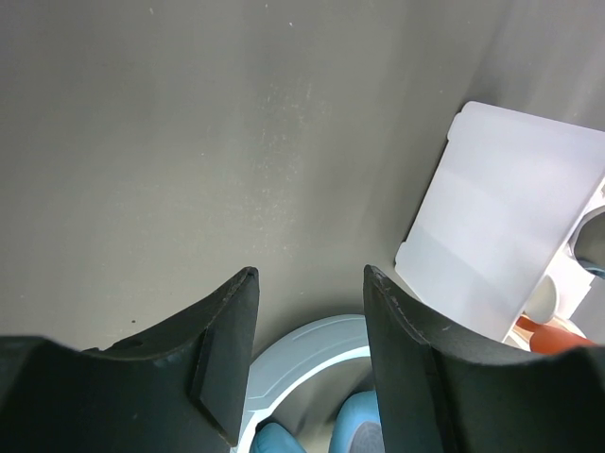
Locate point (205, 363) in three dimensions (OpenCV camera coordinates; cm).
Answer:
(-2.1, 2.9, 7.7)

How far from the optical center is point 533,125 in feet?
0.659

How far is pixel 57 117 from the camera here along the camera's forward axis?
0.543 feet

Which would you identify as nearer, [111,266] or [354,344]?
[111,266]

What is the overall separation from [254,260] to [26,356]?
0.215 meters

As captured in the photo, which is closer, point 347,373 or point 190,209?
point 190,209

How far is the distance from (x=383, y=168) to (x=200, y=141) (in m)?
0.122

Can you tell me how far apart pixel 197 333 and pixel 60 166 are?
144mm

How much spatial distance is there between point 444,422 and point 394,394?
3.1 centimetres

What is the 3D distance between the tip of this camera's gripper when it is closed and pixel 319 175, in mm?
100

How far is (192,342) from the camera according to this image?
7.3 centimetres

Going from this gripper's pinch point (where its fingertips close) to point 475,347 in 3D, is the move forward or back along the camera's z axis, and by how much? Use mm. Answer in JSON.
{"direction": "back", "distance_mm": 80}

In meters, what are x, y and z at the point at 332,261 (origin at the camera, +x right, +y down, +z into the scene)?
(0.019, 0.026, 0.276)

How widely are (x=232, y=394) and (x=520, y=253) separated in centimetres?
17.4

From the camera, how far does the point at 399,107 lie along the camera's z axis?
0.232 meters

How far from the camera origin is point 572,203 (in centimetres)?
17.9

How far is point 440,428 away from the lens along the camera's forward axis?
0.064 m

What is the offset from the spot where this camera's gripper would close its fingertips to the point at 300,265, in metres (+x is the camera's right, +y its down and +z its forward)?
(-0.006, 0.009, 0.116)

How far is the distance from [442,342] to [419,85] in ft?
0.646

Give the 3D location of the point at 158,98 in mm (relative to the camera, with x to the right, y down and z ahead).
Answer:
(-72, -62, 178)

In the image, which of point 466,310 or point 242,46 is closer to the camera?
point 242,46

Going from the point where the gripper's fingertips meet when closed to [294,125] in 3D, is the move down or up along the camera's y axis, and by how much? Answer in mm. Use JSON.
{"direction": "up", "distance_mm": 77}

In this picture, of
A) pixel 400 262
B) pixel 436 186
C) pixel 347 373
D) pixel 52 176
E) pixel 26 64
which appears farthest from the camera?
pixel 347 373

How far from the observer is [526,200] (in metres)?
0.201

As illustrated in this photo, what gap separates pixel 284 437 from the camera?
0.334 meters

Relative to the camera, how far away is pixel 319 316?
300 millimetres

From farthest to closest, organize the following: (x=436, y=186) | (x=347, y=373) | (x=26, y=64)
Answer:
(x=347, y=373)
(x=436, y=186)
(x=26, y=64)
